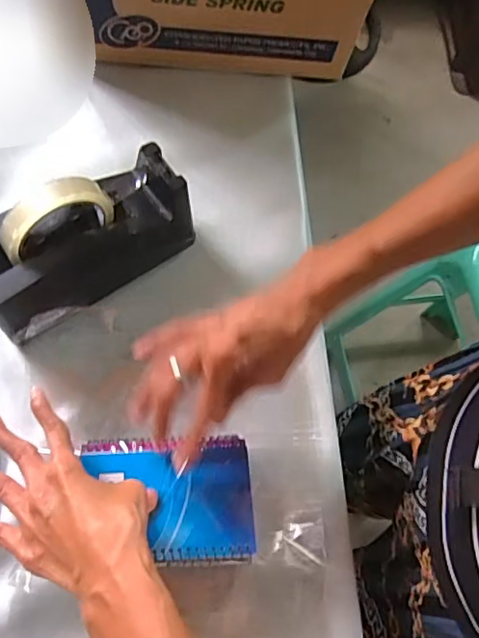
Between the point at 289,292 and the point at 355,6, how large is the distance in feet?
1.14

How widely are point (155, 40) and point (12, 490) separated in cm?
47.5

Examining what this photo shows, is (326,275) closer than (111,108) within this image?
Yes

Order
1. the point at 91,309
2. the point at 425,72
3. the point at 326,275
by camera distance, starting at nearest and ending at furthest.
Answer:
the point at 326,275
the point at 91,309
the point at 425,72

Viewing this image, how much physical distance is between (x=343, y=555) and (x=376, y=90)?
166.5 cm

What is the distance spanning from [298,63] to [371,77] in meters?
1.34

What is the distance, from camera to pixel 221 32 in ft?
1.88

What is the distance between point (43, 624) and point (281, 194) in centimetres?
46.0

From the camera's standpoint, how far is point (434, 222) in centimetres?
35.9

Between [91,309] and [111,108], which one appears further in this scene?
[111,108]

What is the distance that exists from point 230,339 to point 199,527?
0.490 ft

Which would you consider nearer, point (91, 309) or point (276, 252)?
point (91, 309)

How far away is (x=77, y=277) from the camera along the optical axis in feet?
1.47

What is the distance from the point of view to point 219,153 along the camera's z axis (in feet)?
1.93

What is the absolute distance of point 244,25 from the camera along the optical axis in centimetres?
56.7

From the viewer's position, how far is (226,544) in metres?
0.39

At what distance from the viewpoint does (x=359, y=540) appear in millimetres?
856

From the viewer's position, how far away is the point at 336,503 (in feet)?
1.57

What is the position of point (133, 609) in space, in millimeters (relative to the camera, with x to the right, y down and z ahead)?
(-58, 157, 272)

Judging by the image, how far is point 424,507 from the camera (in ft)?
1.32

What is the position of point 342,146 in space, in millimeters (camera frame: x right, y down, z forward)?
(299, -515, 1732)

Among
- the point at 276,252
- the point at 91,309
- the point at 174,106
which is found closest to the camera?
the point at 91,309

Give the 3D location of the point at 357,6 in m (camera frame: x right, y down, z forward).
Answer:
(0.108, -0.297, 0.556)
